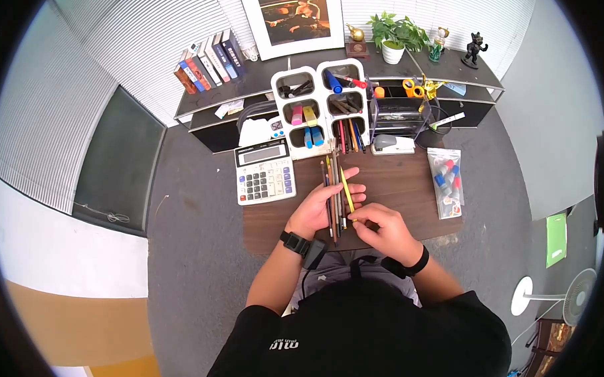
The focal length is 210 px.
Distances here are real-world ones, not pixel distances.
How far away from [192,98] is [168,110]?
26.91 inches

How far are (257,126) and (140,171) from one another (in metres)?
1.60

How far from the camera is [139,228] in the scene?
136.3 centimetres

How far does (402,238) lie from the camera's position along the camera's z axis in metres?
0.34

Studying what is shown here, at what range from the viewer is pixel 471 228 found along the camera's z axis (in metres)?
1.02

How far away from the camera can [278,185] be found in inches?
20.38

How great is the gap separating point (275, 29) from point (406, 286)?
4.286 ft

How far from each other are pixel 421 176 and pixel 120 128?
2.22 m

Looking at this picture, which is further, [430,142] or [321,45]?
[321,45]

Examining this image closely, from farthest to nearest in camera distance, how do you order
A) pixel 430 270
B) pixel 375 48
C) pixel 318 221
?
pixel 375 48 → pixel 318 221 → pixel 430 270

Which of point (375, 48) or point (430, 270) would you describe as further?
point (375, 48)

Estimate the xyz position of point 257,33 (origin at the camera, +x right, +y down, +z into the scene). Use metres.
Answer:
(-0.242, -0.855, 0.871)

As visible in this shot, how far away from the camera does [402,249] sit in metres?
0.34

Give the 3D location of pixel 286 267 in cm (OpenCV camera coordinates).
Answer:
(-3.3, 16.7, 41.0)

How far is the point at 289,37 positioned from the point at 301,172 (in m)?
0.90

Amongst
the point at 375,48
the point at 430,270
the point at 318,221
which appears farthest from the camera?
the point at 375,48

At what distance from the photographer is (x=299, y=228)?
1.460ft

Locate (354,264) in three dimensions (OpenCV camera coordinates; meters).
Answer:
(0.159, 0.229, 0.576)

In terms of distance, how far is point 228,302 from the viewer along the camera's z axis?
1115 mm

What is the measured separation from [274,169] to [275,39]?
0.89m

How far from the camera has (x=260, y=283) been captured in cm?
39.3

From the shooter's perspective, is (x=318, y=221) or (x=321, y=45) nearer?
(x=318, y=221)

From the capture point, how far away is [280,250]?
0.43 metres
